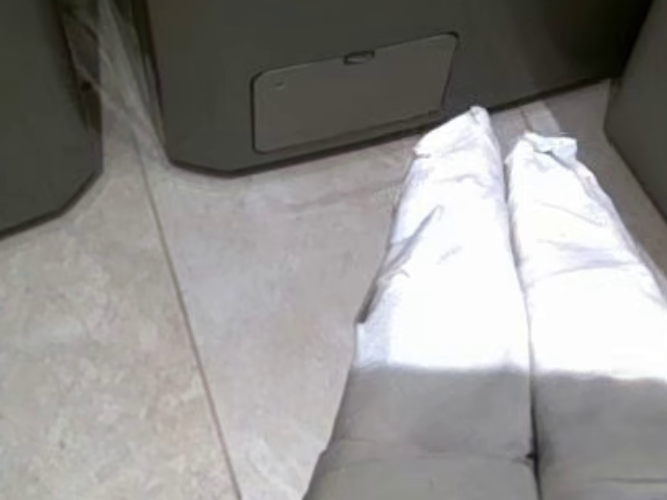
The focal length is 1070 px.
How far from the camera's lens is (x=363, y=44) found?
776 mm

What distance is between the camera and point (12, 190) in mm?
808

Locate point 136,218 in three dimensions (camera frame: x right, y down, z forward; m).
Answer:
(-0.160, -0.027, 0.883)

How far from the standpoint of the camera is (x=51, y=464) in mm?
790

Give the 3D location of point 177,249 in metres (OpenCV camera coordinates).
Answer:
(-0.125, -0.002, 0.872)

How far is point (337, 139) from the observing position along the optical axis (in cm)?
88.1

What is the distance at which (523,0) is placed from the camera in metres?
0.791

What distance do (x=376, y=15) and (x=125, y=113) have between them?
0.283 metres

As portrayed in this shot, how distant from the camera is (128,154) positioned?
0.910 metres

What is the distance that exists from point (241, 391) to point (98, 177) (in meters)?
0.224

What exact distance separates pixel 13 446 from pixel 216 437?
0.146 meters

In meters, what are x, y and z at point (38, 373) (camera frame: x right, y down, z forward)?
(-0.221, 0.092, 0.821)

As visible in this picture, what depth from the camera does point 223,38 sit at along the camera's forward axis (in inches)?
28.68

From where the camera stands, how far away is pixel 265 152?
2.853 feet

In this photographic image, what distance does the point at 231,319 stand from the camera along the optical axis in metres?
0.845

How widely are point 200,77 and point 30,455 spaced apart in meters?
0.300
